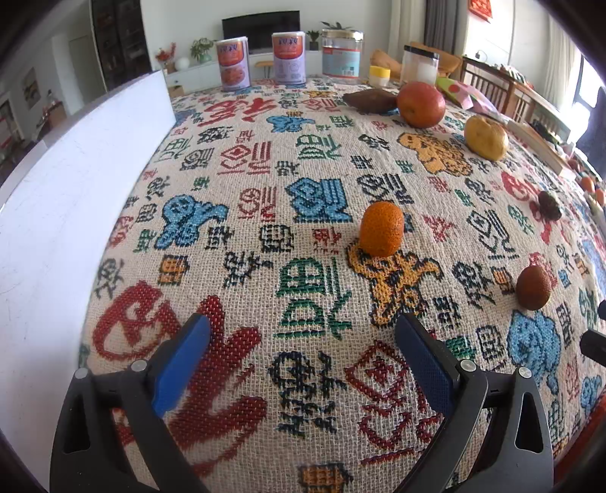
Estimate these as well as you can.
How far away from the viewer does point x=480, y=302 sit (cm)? Around 11 centimeters
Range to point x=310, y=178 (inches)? Around 7 inches
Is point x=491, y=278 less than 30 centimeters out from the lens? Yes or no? Yes
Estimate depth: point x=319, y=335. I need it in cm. Around 11 centimeters
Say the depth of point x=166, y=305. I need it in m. Around 0.12 meters
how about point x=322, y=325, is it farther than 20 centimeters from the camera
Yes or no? No
